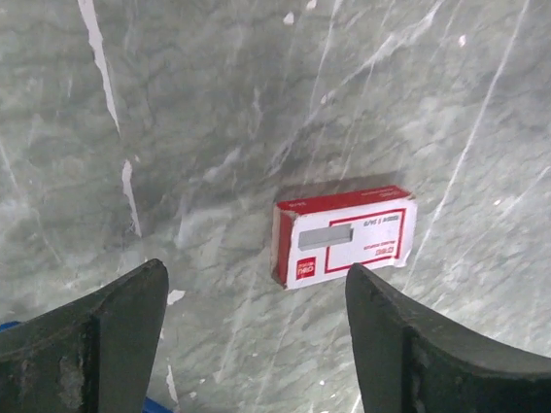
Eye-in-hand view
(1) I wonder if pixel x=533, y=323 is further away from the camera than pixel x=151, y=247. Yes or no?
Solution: Yes.
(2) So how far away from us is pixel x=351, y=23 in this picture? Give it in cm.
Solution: 17.1
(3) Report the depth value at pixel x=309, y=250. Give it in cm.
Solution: 18.4
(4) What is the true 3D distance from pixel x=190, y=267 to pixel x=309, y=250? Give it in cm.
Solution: 5.2
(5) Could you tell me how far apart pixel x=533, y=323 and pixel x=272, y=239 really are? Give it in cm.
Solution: 27.6
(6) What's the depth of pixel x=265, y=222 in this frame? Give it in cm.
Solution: 18.8
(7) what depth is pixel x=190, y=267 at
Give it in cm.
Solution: 17.9
